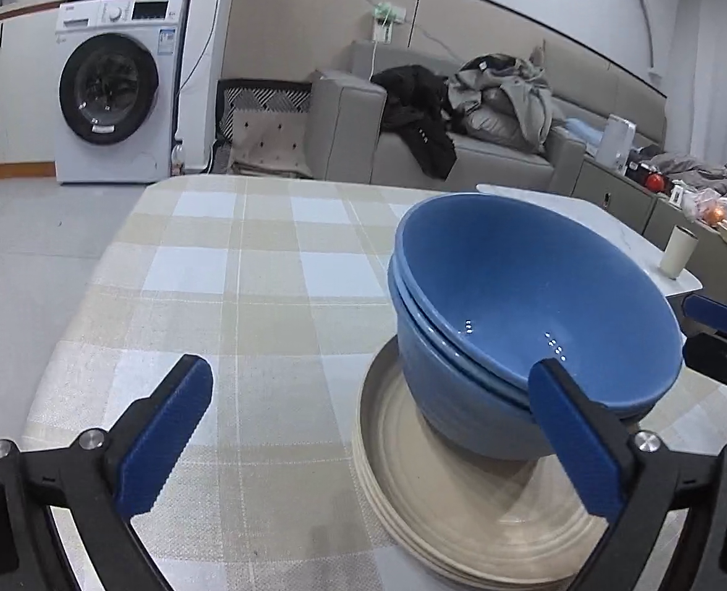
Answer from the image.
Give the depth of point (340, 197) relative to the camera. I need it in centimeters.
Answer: 63.4 cm
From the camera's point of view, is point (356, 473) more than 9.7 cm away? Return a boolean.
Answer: true
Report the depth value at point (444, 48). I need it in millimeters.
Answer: 2078 mm
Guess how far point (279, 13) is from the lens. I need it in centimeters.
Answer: 174.7 cm
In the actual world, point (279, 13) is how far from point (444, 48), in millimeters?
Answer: 1111 mm
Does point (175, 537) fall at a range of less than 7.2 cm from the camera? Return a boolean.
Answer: false
